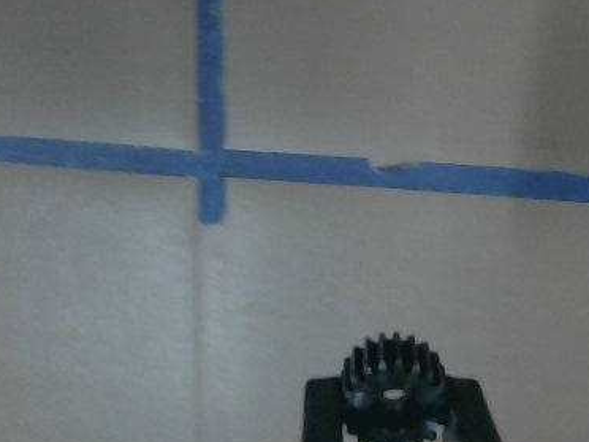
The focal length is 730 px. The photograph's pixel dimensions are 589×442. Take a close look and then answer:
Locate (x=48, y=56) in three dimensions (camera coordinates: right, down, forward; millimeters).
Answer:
(-86, -57, 257)

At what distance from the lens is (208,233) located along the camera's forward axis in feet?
0.87

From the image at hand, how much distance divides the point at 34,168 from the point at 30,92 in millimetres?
28

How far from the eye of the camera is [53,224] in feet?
0.90

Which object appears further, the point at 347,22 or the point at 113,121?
the point at 113,121

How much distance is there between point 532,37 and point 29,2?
170 mm

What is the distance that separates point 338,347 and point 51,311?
0.11 m

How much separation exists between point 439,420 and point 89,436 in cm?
19.1

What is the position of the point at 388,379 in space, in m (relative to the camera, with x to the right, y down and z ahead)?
(0.019, 0.031, 0.148)

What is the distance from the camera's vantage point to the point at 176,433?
0.956 feet

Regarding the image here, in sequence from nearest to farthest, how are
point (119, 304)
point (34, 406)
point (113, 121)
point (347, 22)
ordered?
point (347, 22)
point (113, 121)
point (119, 304)
point (34, 406)

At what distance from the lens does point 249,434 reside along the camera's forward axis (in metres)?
0.28

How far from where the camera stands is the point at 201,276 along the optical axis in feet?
0.89

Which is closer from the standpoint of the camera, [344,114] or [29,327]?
[344,114]

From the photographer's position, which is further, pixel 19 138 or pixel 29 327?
pixel 29 327

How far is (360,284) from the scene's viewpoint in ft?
0.85

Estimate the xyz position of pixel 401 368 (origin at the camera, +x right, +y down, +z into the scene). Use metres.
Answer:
(0.021, 0.029, 0.148)

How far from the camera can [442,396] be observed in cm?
14.9

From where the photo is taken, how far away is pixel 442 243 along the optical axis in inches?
9.77

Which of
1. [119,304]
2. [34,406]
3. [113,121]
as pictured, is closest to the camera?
[113,121]

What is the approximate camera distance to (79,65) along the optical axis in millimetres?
255

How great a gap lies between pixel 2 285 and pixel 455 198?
17.3 centimetres

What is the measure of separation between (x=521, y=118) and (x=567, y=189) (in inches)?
1.11
